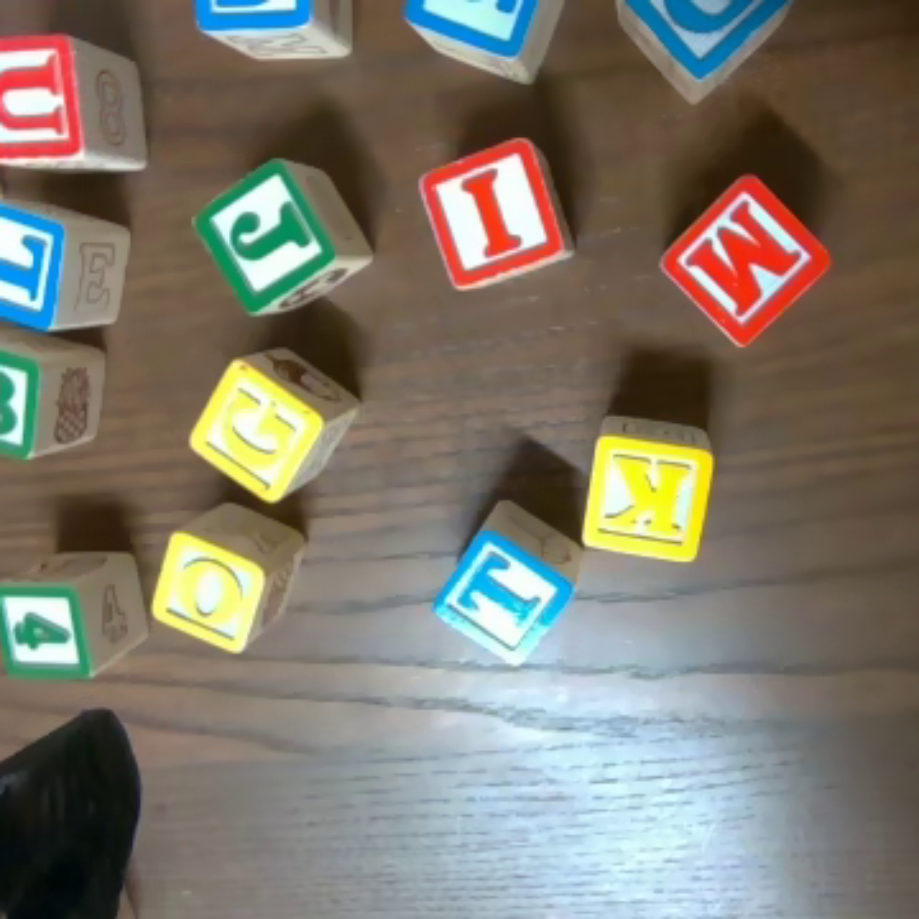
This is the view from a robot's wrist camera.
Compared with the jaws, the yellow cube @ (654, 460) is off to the right.
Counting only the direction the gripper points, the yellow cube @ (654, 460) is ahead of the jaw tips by 12.0 cm.
